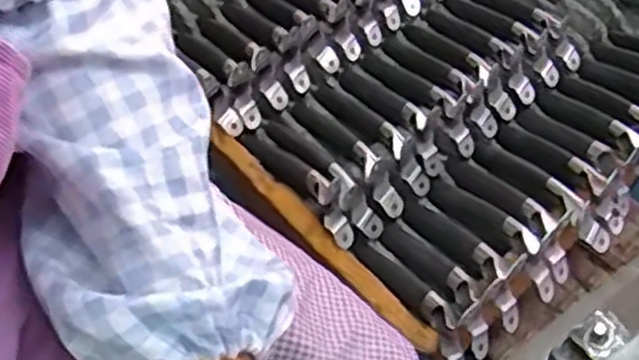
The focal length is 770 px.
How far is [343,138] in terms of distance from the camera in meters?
0.820

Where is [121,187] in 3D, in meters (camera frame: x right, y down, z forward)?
(-0.087, 0.003, 0.358)

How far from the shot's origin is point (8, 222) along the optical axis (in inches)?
16.51

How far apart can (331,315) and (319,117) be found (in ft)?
1.081

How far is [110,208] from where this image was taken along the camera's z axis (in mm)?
358

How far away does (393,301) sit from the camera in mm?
689

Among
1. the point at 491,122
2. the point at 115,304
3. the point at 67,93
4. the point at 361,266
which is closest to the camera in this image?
the point at 115,304

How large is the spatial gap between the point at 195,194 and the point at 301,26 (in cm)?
48.6

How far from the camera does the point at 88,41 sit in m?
0.370

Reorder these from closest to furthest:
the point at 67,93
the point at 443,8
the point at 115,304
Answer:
the point at 115,304
the point at 67,93
the point at 443,8

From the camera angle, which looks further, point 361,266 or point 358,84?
point 358,84

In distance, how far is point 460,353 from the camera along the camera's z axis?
2.109ft

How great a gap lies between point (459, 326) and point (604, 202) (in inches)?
7.67

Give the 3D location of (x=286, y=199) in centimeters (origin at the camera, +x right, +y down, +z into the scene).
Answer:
(-3.0, 1.8, 74.4)

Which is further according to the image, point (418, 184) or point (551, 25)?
point (551, 25)

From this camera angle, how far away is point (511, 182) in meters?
0.752

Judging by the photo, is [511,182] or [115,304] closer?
[115,304]

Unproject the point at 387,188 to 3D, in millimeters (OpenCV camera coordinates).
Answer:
(67, 8, 749)

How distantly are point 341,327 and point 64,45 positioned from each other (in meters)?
0.287

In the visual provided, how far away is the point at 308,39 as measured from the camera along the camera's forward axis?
0.861 meters

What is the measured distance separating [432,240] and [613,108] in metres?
0.242

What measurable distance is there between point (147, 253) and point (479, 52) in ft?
1.836

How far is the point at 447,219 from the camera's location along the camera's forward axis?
754 millimetres
